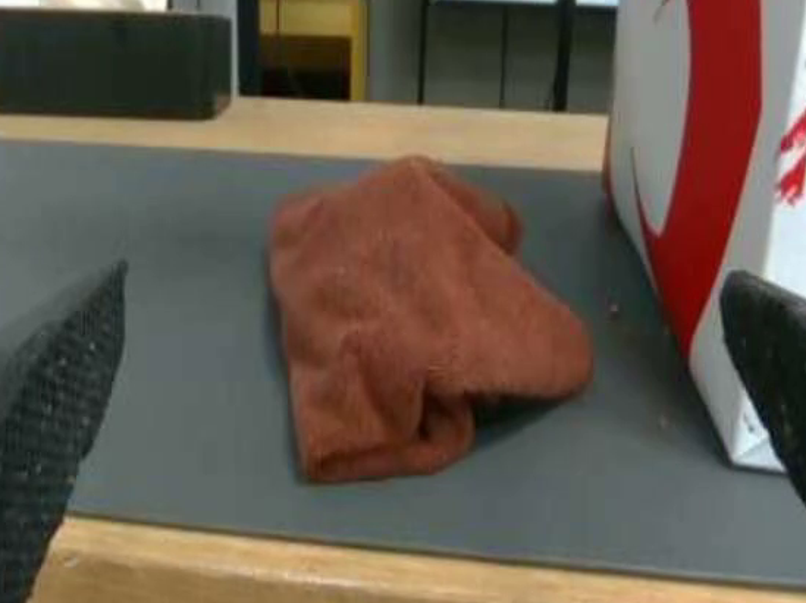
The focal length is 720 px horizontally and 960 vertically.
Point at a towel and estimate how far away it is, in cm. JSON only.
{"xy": [414, 320], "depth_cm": 22.7}
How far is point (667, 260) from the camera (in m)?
0.30
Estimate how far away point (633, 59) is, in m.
0.35
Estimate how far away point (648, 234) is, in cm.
33.3
